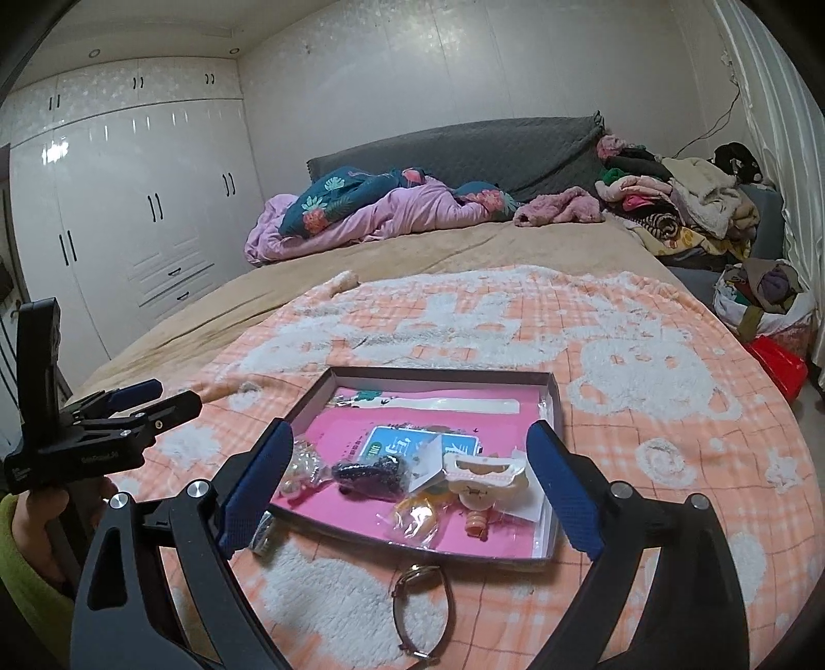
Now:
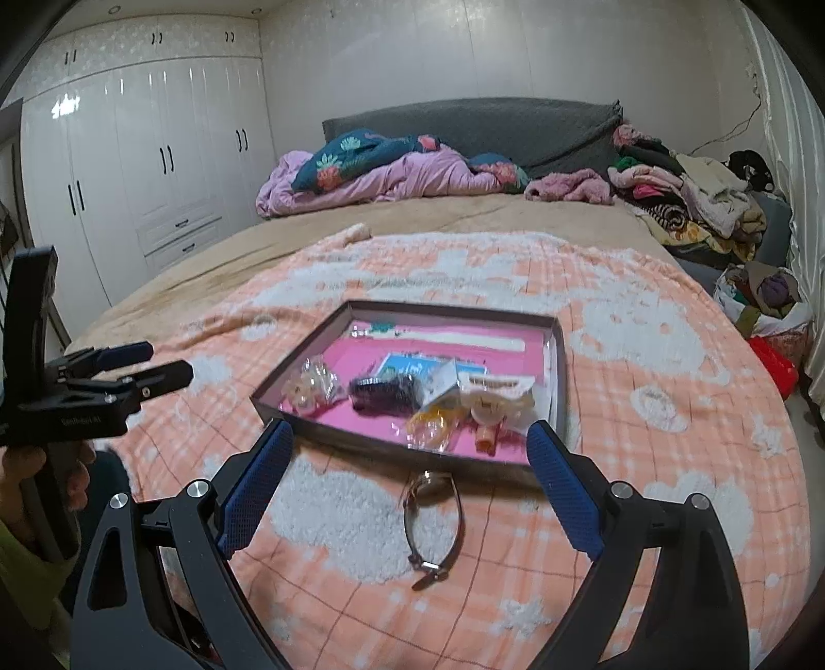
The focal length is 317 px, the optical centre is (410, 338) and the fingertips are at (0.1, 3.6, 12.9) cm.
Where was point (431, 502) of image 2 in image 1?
[422, 589]
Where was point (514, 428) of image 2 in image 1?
[506, 511]
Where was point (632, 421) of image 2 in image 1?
[638, 483]
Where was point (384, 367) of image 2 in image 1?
[369, 444]
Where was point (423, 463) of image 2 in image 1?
[410, 555]
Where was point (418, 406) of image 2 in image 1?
[404, 491]
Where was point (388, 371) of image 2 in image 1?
[373, 449]
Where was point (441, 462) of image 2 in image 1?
[427, 556]
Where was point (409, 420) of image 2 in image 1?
[395, 507]
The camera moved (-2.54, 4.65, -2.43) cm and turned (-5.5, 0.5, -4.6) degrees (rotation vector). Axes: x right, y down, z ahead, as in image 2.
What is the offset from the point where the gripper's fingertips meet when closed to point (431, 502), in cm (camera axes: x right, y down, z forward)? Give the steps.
In image 1: (422, 589)
Lens distortion: too large to triangulate
Estimated depth: about 23.6 cm
Right of the camera: about 1.8 cm
Down from the camera: about 13.4 cm
From the fingertips = (right, down, depth) - fingertips = (1.8, 13.4, 23.6) - (0.1, 3.6, 12.9) = (1.7, 9.8, 10.7) cm
If I closed now, would that point be between the fingertips? no
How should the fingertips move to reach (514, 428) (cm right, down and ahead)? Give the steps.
In image 1: (506, 511)
Lens distortion: too large to triangulate
Estimated depth: about 26.0 cm
Right of the camera: about 9.1 cm
Down from the camera: about 7.9 cm
From the fingertips = (right, down, depth) - fingertips = (9.1, 7.9, 26.0) - (0.1, 3.6, 12.9) = (9.0, 4.3, 13.1) cm
If I closed now, would that point be between the fingertips? no
